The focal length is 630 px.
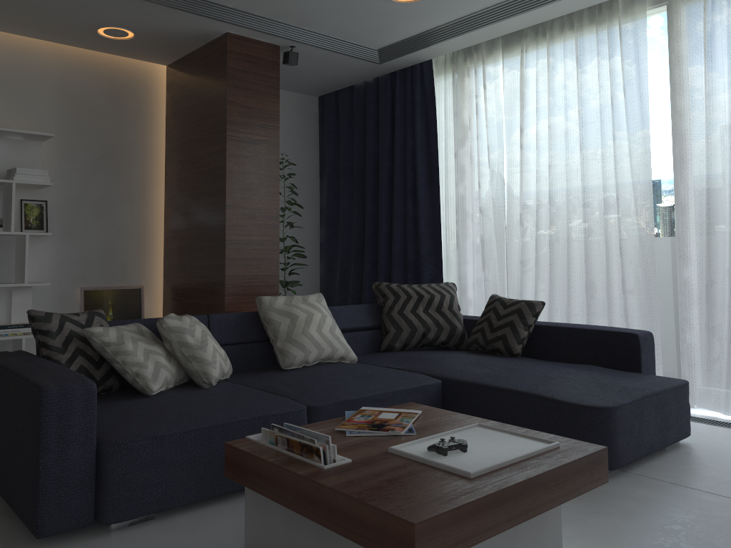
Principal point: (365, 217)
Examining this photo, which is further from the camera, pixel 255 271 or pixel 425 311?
pixel 255 271

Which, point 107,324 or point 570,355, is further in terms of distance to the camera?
point 570,355

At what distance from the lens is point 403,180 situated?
5477 millimetres

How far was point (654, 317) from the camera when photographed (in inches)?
152

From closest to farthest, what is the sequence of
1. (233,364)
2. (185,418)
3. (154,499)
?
(154,499), (185,418), (233,364)

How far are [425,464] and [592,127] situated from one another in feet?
10.4

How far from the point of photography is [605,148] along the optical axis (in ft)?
13.6

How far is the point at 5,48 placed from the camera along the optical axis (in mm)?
4662

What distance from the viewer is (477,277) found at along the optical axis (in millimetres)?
4910

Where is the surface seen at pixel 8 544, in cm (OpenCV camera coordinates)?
(-112, 103, 199)

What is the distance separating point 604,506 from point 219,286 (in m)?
2.99

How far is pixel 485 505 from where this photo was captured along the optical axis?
146 cm

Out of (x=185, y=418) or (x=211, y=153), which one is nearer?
(x=185, y=418)

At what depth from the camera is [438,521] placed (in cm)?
135

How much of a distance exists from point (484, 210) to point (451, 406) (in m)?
2.06

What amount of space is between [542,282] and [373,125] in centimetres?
218

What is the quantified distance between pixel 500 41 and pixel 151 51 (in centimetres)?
273

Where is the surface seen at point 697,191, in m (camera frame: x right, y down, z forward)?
(1.94, -0.15, 3.69)

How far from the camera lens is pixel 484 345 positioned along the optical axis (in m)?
3.77

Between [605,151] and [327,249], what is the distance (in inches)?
116

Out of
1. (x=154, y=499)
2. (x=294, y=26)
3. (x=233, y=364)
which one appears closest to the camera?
(x=154, y=499)

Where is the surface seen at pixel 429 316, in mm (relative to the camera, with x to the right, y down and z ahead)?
(407, 628, 4013)

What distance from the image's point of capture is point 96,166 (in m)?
5.05
